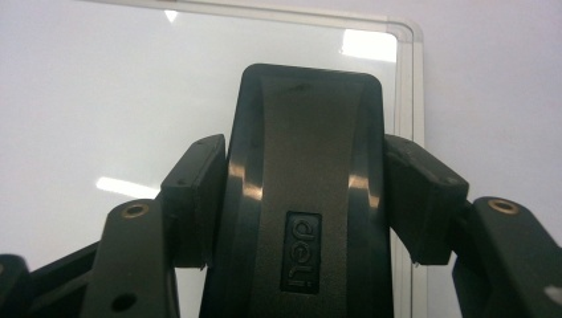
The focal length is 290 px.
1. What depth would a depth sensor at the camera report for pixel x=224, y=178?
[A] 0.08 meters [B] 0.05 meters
A
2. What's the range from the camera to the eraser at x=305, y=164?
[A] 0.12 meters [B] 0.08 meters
B
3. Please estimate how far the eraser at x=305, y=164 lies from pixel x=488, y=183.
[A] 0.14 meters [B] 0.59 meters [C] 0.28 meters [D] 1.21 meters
A
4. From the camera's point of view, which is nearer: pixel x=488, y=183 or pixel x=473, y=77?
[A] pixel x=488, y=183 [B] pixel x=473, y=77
A
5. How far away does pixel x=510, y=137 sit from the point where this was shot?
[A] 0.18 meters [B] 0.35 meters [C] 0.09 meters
A
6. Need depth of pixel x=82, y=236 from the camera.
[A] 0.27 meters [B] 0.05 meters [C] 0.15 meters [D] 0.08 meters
C
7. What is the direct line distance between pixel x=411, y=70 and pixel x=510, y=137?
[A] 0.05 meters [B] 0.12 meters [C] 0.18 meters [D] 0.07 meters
D
